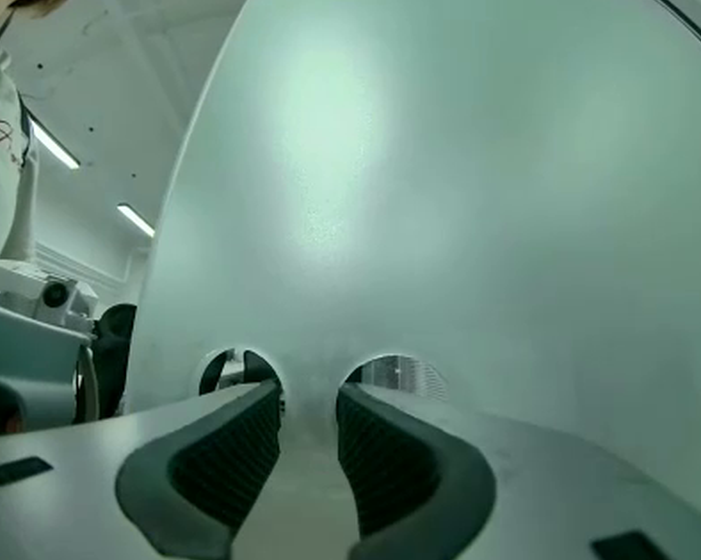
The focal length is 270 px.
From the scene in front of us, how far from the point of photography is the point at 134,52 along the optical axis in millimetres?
1205

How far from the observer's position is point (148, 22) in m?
1.038

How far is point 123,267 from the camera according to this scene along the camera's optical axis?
3707 millimetres

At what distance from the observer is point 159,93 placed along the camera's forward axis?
1644mm

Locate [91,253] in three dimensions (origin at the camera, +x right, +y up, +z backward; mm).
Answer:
(-3904, 302, -2946)

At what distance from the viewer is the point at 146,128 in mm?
1961

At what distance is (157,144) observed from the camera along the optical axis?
2.187 m

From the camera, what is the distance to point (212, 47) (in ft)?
4.689

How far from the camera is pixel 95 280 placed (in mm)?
3072

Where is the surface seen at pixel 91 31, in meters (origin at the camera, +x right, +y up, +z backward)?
(-1.853, 1.828, -0.898)

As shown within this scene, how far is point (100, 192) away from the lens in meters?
2.589
